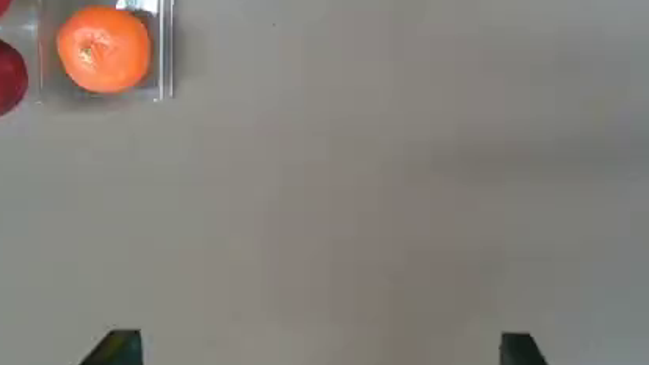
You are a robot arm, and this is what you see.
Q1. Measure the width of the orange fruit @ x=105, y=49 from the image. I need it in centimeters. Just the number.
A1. 7.2

